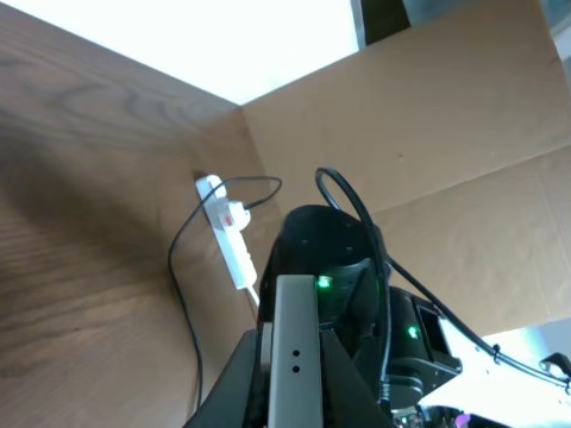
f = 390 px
- Could you estimate how far the cardboard wall @ (441, 155) is from the camera (mm)?
- Somewhere near 956 mm.
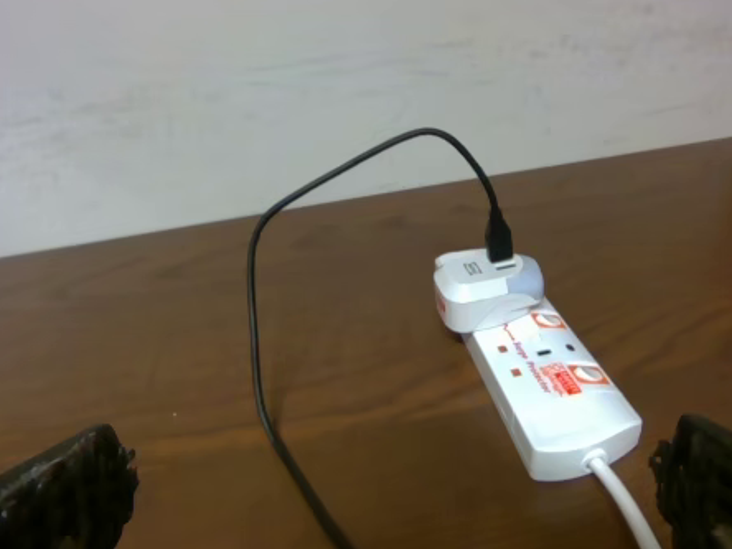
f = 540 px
- Could you estimate how far point (261, 384) is from the camera (mm)?
- Somewhere near 371 mm.
